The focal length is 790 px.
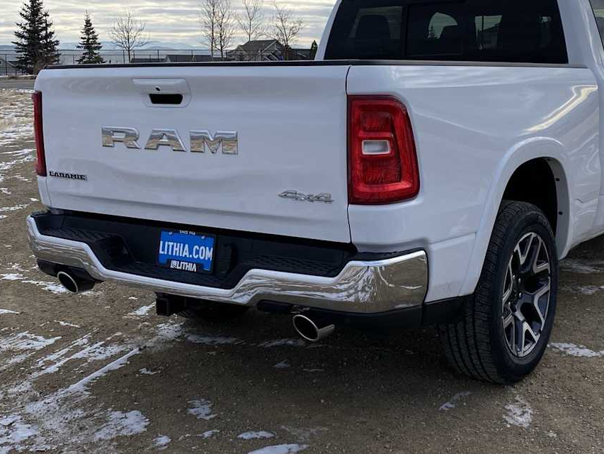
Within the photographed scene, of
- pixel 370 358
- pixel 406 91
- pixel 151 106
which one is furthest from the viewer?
pixel 370 358

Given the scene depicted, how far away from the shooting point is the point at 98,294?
5.49 meters

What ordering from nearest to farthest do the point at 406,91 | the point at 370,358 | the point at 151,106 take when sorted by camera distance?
the point at 406,91 < the point at 151,106 < the point at 370,358

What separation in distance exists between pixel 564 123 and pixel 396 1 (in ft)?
5.73

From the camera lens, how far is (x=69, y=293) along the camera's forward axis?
17.9ft

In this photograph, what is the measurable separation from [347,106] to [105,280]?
58.5 inches

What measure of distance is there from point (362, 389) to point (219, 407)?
683 mm

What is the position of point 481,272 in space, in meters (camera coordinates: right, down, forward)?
(0.77, 0.20, 3.38)

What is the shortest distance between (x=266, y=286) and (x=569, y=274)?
128 inches

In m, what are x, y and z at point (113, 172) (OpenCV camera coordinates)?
(-0.85, -0.25, 3.62)

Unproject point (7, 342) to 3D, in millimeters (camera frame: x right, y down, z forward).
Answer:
(-1675, 658, 4586)

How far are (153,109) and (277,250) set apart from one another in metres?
0.84

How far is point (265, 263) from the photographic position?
10.3 feet

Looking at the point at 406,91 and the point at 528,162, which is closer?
the point at 406,91

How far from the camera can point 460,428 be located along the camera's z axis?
133 inches

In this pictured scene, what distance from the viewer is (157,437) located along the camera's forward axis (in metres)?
3.41

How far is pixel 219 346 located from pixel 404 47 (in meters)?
2.28

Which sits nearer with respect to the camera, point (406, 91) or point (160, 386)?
point (406, 91)

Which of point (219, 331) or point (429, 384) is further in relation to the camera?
point (219, 331)

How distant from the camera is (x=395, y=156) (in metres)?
2.89

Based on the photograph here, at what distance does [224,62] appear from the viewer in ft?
11.1

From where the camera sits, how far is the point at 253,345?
174 inches

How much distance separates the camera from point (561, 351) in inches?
164
